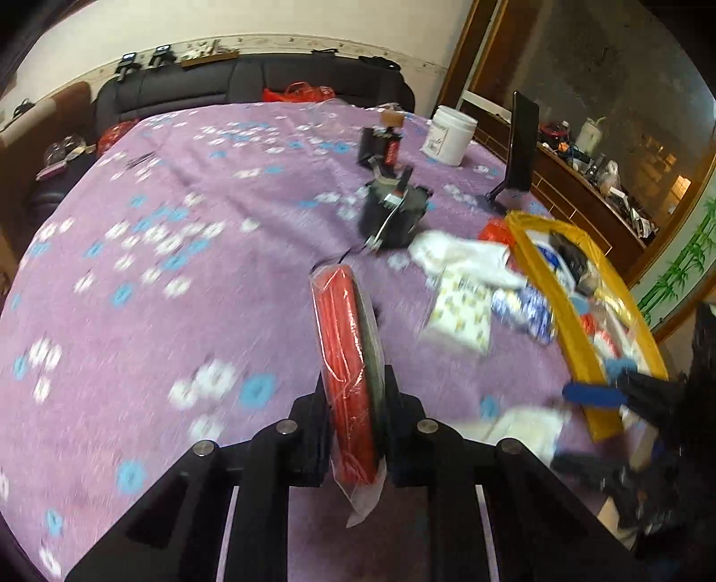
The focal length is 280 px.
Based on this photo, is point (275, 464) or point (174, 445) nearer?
point (275, 464)

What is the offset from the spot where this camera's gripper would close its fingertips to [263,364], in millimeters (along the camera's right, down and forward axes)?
(-60, 6, 38)

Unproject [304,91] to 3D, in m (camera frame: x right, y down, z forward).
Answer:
(-0.221, -0.873, 0.886)

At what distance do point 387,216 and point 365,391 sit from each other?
0.600 feet

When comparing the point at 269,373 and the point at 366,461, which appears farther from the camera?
the point at 269,373

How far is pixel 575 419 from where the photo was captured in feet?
0.60

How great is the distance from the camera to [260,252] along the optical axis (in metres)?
0.23

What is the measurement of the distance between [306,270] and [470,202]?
0.30 meters

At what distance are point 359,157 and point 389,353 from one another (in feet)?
0.96

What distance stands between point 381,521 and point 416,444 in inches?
3.75

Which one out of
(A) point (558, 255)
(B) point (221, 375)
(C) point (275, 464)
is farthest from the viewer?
(A) point (558, 255)

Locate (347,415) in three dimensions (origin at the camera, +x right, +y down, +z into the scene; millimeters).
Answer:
(-3, 37, 83)

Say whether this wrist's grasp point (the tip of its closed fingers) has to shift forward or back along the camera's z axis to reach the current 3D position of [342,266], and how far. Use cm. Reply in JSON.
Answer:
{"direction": "back", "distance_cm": 2.6}

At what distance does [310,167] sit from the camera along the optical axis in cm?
33.3

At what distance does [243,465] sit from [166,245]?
225 millimetres

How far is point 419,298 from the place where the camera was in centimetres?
23.5

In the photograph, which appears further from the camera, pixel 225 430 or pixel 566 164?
pixel 566 164

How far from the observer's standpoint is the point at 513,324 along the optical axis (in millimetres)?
239

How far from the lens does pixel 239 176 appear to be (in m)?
0.29

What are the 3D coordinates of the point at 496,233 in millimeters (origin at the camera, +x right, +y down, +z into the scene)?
(162, -80, 285)

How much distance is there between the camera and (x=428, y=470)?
0.210 feet

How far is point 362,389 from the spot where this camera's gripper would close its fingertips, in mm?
46

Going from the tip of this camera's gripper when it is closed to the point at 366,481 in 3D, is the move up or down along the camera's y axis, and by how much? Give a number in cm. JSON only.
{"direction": "down", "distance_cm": 2.5}

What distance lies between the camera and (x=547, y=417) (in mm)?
164

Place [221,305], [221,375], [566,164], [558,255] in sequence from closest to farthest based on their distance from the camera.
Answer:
[221,375] → [221,305] → [558,255] → [566,164]

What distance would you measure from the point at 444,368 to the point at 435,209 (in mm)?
226

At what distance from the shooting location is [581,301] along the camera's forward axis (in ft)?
0.84
